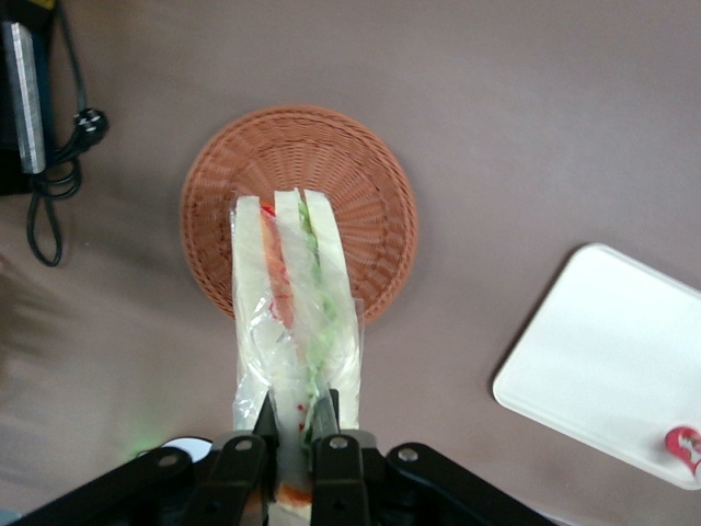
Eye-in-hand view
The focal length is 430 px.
Compute the depth of the spot at pixel (19, 338) in camera coordinates.

64.1 centimetres

Estimate how far from the lens the spot at pixel (398, 320) is.

60.6 centimetres

I'd like to know which is nearer the camera: the spot at pixel (260, 32) or the spot at pixel (26, 398).

the spot at pixel (260, 32)

